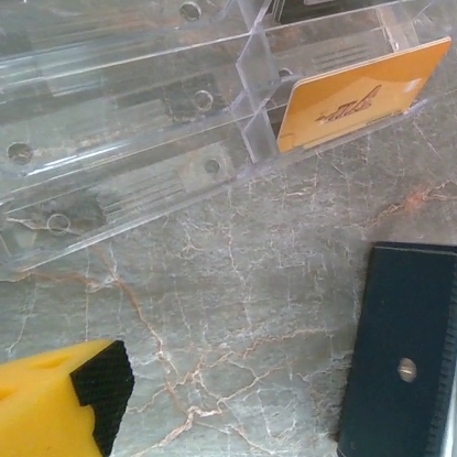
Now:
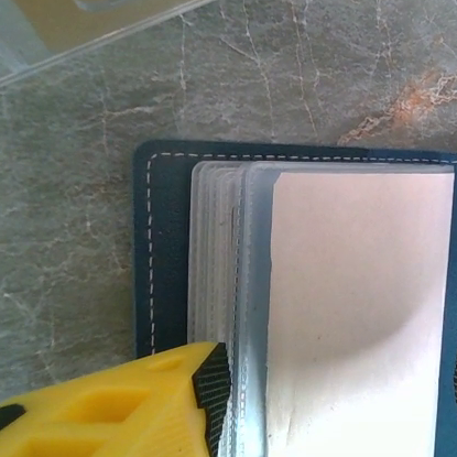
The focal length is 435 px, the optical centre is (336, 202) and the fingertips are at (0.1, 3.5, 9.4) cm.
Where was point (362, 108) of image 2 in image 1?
[390, 200]
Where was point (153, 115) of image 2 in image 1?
[302, 196]
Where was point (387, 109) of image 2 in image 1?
[401, 201]
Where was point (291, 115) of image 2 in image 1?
[358, 200]
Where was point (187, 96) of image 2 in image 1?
[316, 189]
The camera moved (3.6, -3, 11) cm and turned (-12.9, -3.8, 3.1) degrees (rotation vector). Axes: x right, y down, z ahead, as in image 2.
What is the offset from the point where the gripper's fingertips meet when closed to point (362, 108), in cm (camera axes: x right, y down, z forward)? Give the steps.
In image 1: (390, 200)
Lens distortion: small
Corrected for the turn = (390, 200) rotated by (12.9, 3.8, -3.1) degrees = (419, 96)
Disparity in x = 419 - 362 = 57 px
Pixels from centre = 419 - 336 = 83 px
Depth = (focal length * move right - pixels from centre * move ahead) / disparity = (435 * 3.6 - 83 * 11) / 57 = (1566 - 913) / 57 = 653 / 57 = 11.5 cm
Right of the camera = (x - centre x) * depth / focal length = (362 - 336) * 11.5 / 435 = 0.7 cm
Down from the camera = (y - centre y) * depth / focal length = (108 - 202) * 11.5 / 435 = -2.5 cm
From the fingertips = (right, down, depth) - fingertips = (0.7, -2.5, 11.5) - (0.1, 3.5, 9.4) = (0.6, -6.0, 2.1) cm
Is that point where the fingertips would close? no
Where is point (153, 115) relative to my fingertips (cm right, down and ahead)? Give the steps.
In image 1: (302, 196)
Lens distortion: small
Corrected for the turn = (302, 196) rotated by (12.9, 3.8, -3.1) degrees = (327, 97)
Disparity in x = 327 - 153 = 174 px
Pixels from centre = 327 - 336 = -9 px
Depth = (focal length * move right - pixels from centre * move ahead) / disparity = (435 * 3.6 - (-9) * 11) / 174 = (1566 - (-99)) / 174 = 1665 / 174 = 9.6 cm
Right of the camera = (x - centre x) * depth / focal length = (153 - 336) * 9.6 / 435 = -4.0 cm
Down from the camera = (y - centre y) * depth / focal length = (115 - 202) * 9.6 / 435 = -1.9 cm
From the fingertips = (right, down, depth) - fingertips = (-4.0, -1.9, 9.6) - (0.1, 3.5, 9.4) = (-4.1, -5.4, 0.2) cm
Is that point where the fingertips would close? no
